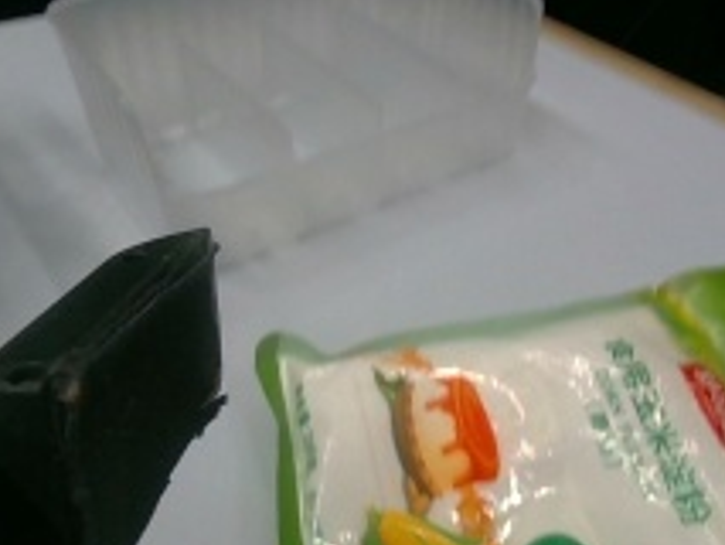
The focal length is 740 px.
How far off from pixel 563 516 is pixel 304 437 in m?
0.090

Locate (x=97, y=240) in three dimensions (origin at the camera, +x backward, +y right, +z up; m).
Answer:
(-0.381, -0.130, 0.017)

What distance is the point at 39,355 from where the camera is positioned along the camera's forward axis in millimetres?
69

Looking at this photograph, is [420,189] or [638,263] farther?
[420,189]

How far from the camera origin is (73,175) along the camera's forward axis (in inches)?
16.68

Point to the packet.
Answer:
(556, 485)

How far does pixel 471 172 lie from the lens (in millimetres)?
427

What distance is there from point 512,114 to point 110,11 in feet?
0.731

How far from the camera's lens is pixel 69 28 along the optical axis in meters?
0.380

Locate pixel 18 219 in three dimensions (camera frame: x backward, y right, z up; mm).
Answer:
(-394, -173, 27)

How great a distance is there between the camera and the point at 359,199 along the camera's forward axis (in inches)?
15.15

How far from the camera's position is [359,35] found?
449mm

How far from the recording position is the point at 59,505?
70 mm

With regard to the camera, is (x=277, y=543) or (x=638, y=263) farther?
(x=638, y=263)

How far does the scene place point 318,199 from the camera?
36.5cm

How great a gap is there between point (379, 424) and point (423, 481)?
25mm

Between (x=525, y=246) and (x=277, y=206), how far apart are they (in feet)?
0.420

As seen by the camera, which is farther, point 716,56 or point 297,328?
point 716,56
